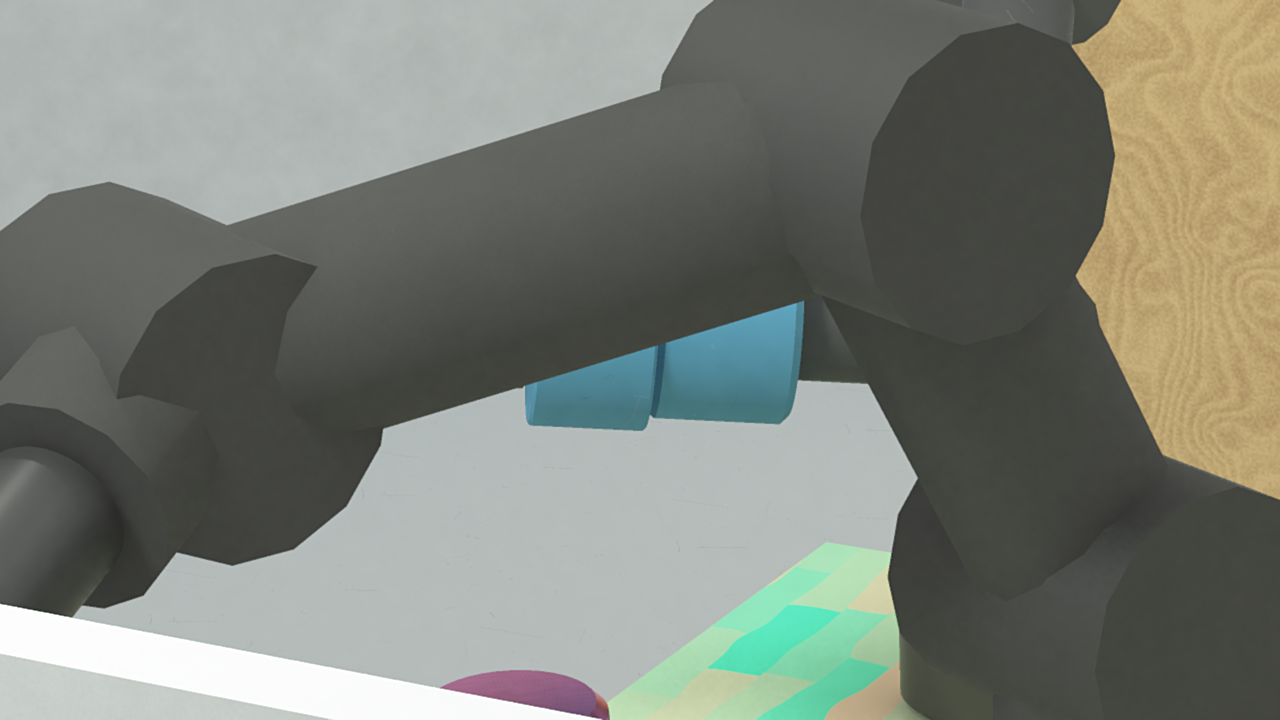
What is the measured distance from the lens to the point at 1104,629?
3.942 ft

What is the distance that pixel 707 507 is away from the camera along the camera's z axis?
151.53 inches

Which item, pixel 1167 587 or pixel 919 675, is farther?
pixel 919 675

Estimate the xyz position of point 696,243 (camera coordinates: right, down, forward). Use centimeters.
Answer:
(1.6, -3.2, 114.7)

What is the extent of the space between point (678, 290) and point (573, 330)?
3.2 centimetres

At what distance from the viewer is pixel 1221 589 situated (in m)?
1.23

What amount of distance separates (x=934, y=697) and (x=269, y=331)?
55.6 centimetres

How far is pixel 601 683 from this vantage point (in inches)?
136.48

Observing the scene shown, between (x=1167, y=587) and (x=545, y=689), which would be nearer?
(x=1167, y=587)

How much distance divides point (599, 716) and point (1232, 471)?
102.0 cm

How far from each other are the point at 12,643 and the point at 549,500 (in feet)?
10.13

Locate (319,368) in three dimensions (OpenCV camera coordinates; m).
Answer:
(-0.090, 0.002, 1.162)

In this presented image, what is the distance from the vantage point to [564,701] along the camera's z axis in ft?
4.54

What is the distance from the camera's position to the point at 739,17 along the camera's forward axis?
117.3 centimetres

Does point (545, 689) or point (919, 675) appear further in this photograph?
point (919, 675)

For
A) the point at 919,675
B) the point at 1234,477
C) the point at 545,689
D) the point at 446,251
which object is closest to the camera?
the point at 446,251

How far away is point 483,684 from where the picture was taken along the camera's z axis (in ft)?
4.60

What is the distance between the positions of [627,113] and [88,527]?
0.19 m

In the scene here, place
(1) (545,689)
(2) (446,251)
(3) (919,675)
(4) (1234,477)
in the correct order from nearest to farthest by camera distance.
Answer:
(2) (446,251) < (1) (545,689) < (3) (919,675) < (4) (1234,477)

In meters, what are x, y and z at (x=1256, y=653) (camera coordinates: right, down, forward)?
(0.184, 0.088, 1.241)

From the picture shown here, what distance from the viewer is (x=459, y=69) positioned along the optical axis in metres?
4.23

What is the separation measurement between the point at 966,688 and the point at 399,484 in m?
2.33

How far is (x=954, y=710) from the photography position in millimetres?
1644
